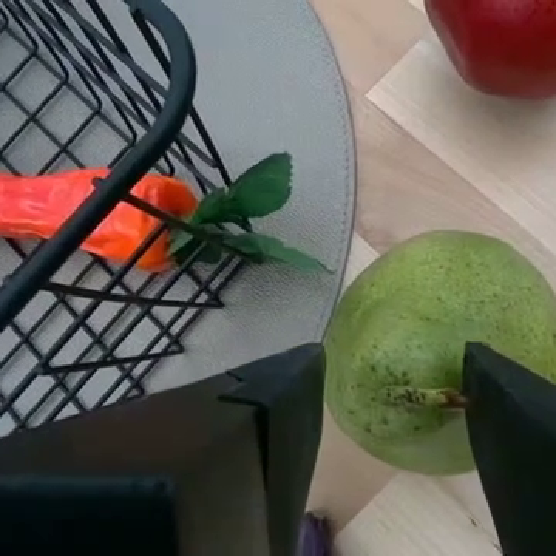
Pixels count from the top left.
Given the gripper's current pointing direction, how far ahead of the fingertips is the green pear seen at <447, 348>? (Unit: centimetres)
0.9 centimetres
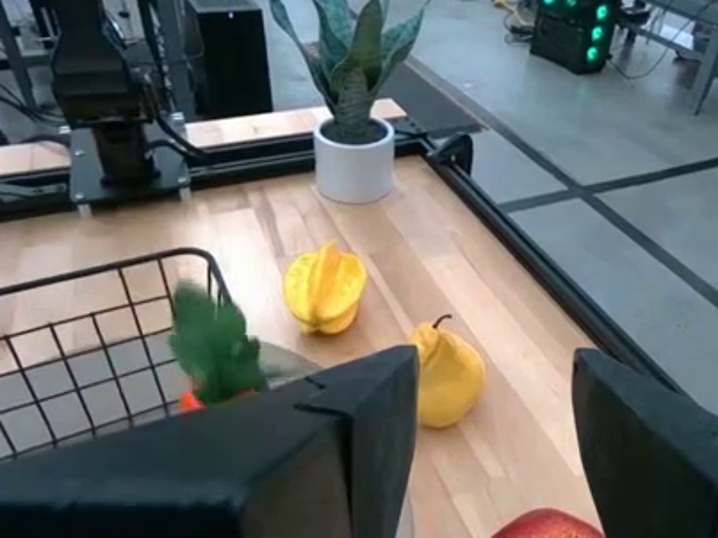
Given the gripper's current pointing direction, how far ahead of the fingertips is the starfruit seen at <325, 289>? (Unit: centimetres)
36.7 centimetres
